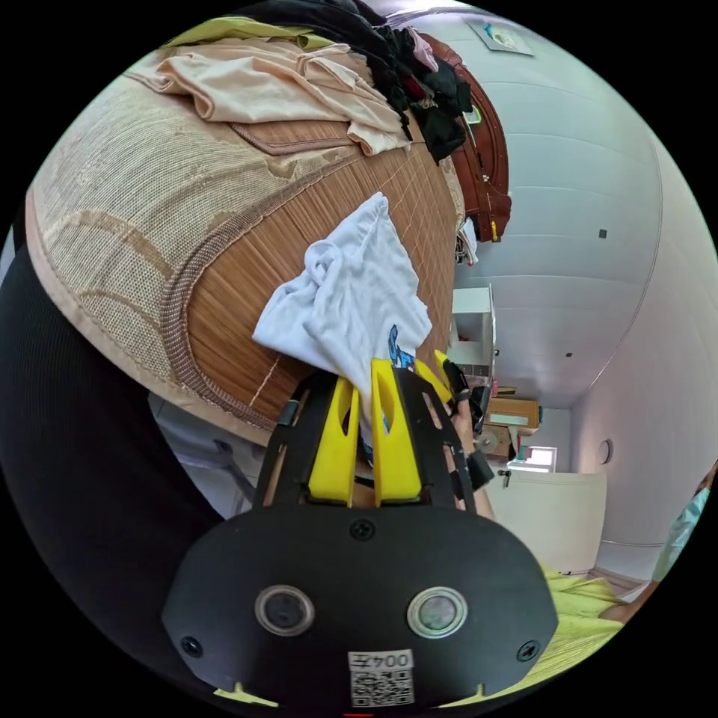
How far off is the spot at pixel (271, 266) from the spot at pixel (404, 535)?
a: 0.5 m b: 0.3 m

b

Distance of the spot at pixel (485, 309) from the lens?
a: 1.8 m b: 2.6 m c: 3.9 m d: 5.7 m

b

How far is the spot at pixel (418, 198) from where the picture was taken?
a: 0.2 m b: 0.8 m c: 0.4 m d: 0.1 m

b

What depth does the camera see the spot at pixel (485, 224) at?
a: 1.1 m b: 0.5 m c: 5.1 m d: 2.3 m

d

Looking at this photo, would you say the spot at pixel (538, 274) is nearer to the camera than the spot at pixel (404, 535)?
a: Yes b: No

b

how far away is the spot at pixel (542, 298) from the camera in this shot
a: 0.7 m b: 2.9 m c: 1.4 m

b

